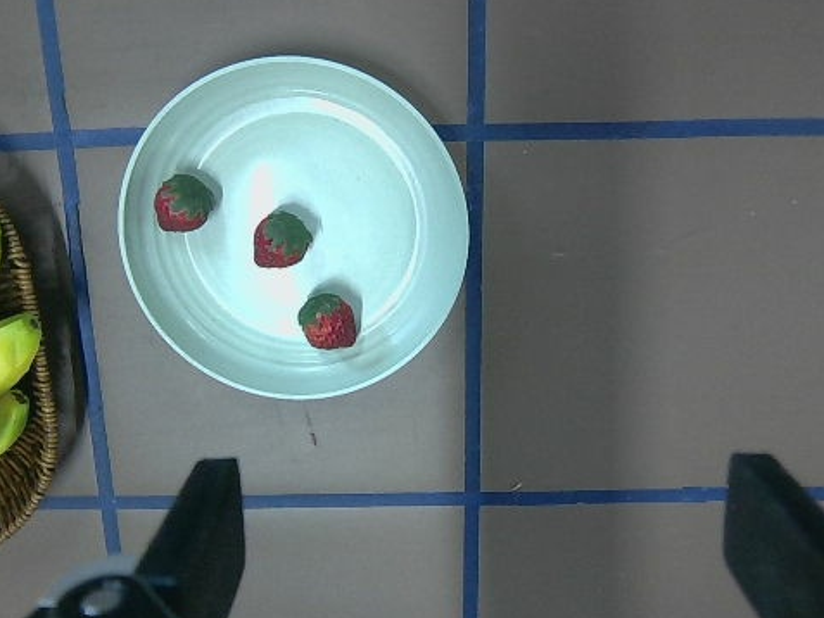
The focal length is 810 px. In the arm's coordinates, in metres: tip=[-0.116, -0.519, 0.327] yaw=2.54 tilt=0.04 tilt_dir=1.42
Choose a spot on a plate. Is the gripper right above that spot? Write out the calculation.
Plate: at (377, 142)
Where the gripper would land: (448, 217)
Gap right in the picture ≈ -0.039 m
Gap up in the picture ≈ 0.041 m
Picture right, in the arm's axes = (cos(yaw), sin(yaw)) = (cos(2.54), sin(2.54)) = (-0.824, 0.566)
Picture up, in the arm's axes = (-sin(yaw), cos(yaw)) = (-0.566, -0.824)
Move = gap right * picture right + gap up * picture up = -0.039 * (-0.824, 0.566) + 0.041 * (-0.566, -0.824) = (0.009, -0.056) m
Target = tip + move = (-0.116, -0.519) + (0.009, -0.056) = (-0.107, -0.575) m
Length of the move = sqrt(0.009^2 + (-0.056)^2) = 0.057 m
Lined up (within 0.02 m)? 0.057 >= 0.02, so no
